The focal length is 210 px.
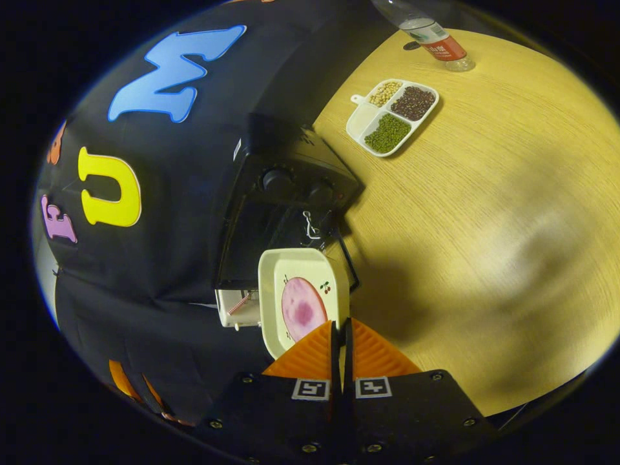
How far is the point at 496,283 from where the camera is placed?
0.133m

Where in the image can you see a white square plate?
(284, 270)

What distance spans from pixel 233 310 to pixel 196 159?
462 millimetres

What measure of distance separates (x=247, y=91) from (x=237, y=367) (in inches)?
52.05

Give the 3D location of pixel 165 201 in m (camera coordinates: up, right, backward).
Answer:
(0.109, -0.450, -0.512)

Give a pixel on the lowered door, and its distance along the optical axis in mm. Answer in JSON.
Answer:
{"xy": [343, 249], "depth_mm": 327}

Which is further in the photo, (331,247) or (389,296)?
(331,247)

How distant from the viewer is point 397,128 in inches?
9.61

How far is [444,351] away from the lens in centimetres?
16.6

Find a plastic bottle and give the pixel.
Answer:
(434, 39)

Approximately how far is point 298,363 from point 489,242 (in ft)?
0.672

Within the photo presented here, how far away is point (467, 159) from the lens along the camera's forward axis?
0.168 m

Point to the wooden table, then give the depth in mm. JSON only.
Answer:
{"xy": [504, 226], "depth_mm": 133}

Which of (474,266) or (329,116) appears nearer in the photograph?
(474,266)

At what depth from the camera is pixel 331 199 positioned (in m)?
0.303

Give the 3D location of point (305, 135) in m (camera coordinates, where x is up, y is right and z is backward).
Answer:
(0.216, -0.014, -0.366)

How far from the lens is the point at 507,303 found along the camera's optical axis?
0.118 m

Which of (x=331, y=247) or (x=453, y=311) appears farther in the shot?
(x=331, y=247)

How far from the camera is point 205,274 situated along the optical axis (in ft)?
2.216

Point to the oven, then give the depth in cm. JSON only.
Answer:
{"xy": [284, 186], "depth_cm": 25.9}

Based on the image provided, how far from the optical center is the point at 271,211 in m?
0.303

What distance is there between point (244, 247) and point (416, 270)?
11.09 inches
